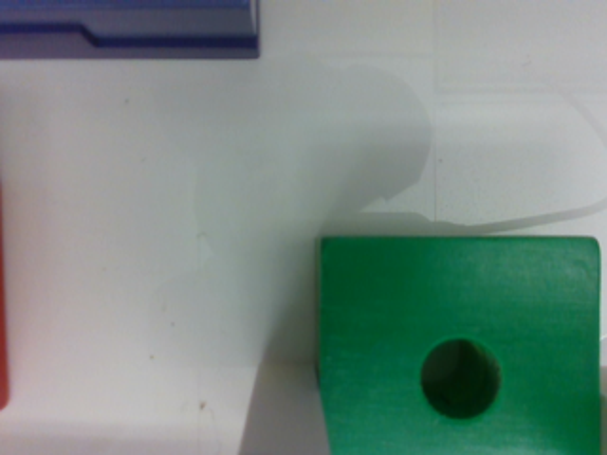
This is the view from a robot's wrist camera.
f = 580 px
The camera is 15.4 cm above the table.
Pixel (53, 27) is 2.0 cm above the table.
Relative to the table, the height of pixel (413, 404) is 3.1 cm.
